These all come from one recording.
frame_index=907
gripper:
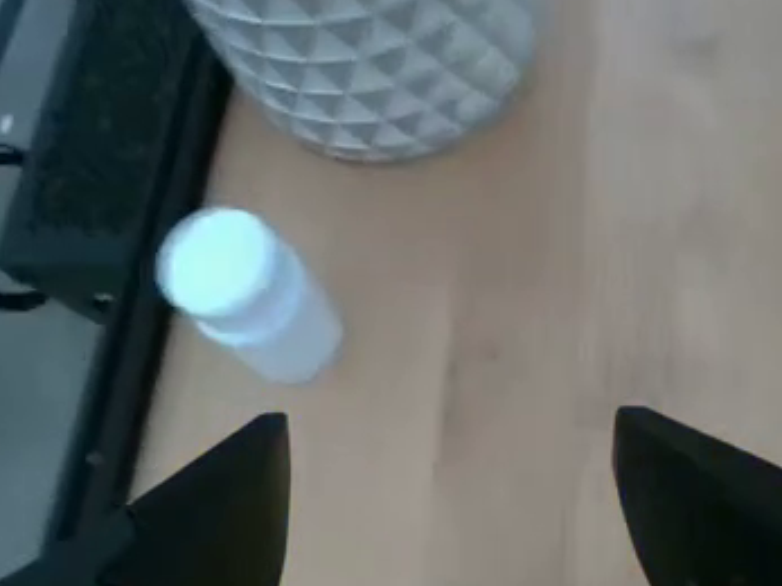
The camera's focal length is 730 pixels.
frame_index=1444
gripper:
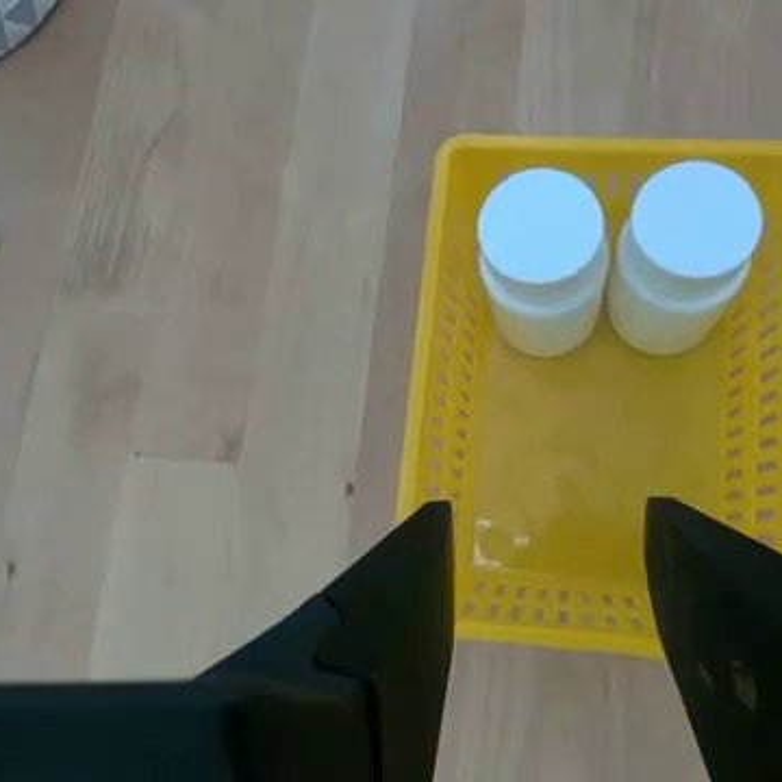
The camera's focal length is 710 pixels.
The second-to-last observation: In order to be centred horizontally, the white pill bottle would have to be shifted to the right.
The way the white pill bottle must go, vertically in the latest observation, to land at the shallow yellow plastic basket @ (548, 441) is down.
